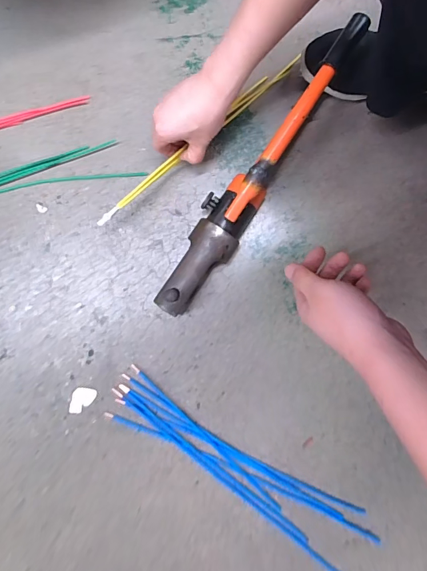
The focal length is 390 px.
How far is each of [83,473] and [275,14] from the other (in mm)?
617

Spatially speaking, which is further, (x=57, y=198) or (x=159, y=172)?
(x=57, y=198)

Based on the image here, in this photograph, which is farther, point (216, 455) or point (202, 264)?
point (216, 455)

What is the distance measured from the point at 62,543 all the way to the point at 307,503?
30.8cm

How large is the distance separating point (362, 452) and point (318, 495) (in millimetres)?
76

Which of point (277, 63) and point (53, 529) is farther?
point (53, 529)

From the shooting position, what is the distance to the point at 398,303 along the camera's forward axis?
0.558 m

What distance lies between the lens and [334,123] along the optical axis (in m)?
0.550

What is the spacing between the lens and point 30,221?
23.84 inches

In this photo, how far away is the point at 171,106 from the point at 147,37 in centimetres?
22.2

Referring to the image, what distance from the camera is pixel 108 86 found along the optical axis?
0.581m

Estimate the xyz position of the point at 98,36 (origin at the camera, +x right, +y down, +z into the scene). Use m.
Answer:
(-0.194, -0.420, 0.578)

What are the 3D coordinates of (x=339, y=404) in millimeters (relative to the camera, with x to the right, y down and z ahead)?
(176, 139, 574)

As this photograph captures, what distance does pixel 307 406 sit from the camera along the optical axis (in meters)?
0.582

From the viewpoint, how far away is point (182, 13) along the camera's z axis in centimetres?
56.4

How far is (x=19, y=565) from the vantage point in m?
0.634

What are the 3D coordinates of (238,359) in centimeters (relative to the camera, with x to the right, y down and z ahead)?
(4.1, 8.2, 58.7)

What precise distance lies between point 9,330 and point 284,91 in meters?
0.531

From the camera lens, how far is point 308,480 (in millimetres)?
586

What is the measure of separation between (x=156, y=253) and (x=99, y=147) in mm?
188

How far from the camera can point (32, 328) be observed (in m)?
0.615
